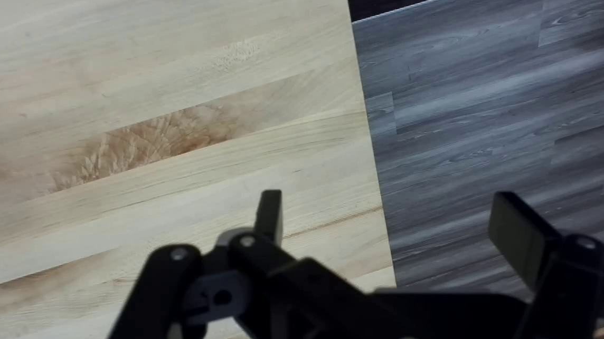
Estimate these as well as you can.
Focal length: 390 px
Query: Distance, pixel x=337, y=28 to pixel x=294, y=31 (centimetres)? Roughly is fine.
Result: About 4 centimetres.
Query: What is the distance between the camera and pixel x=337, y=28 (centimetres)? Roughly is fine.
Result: The depth is 33 centimetres.
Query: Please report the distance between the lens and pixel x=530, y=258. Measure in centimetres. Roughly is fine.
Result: Maybe 13 centimetres.
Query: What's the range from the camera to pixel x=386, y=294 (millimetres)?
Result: The depth is 96 millimetres.
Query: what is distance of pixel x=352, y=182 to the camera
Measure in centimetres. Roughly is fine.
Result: It's 42 centimetres away.
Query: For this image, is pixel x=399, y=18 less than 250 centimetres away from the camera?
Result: Yes
